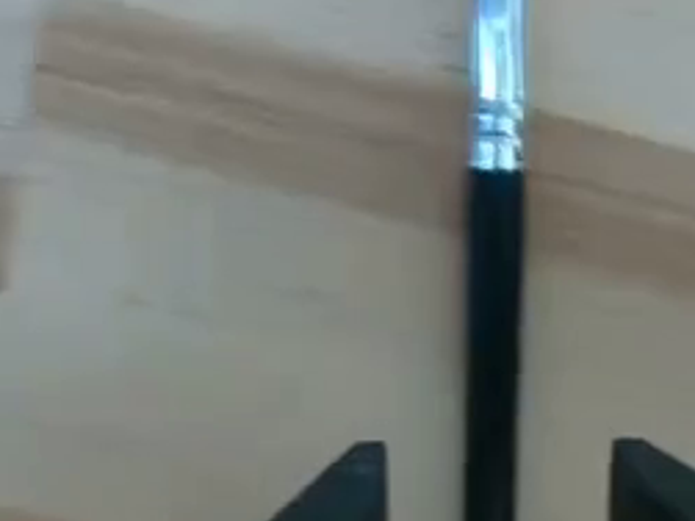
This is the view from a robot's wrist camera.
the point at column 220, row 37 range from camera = 12 centimeters
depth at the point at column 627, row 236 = 12 centimeters
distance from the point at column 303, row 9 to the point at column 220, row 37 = 1 centimeter
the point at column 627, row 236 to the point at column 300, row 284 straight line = 4 centimeters
